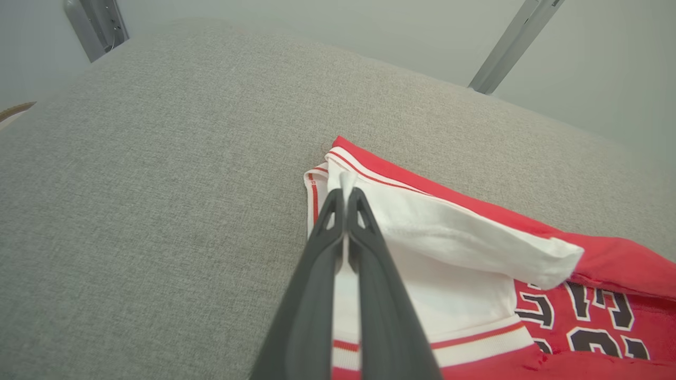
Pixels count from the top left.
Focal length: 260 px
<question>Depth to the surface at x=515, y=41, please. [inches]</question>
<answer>23.1 in</answer>
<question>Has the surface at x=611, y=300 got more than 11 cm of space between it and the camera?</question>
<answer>yes</answer>
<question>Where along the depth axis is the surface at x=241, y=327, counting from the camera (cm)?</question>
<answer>15.0 cm</answer>
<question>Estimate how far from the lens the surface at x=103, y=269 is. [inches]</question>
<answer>5.9 in</answer>
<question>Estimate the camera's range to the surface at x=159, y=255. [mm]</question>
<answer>160 mm</answer>
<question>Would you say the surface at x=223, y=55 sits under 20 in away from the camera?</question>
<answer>yes</answer>
